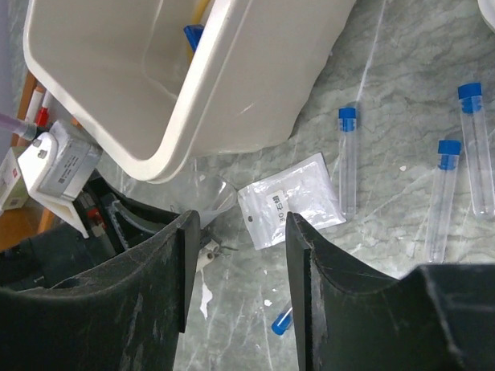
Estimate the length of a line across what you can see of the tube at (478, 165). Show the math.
True span ≈ 8.5 cm
Endpoints: (468, 83), (486, 218)
Span in the image = √((486 - 468)² + (218 - 83)²) = 136 px
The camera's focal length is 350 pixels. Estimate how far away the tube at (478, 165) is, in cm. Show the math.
Depth = focal length · true span / span in the image = 350 · 8.5 / 136 = 21.9 cm
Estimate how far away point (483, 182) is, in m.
0.217
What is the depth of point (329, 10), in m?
0.230
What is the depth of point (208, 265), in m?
0.368
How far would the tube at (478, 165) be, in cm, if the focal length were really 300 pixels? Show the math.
Depth = focal length · true span / span in the image = 300 · 8.5 / 136 = 18.8 cm
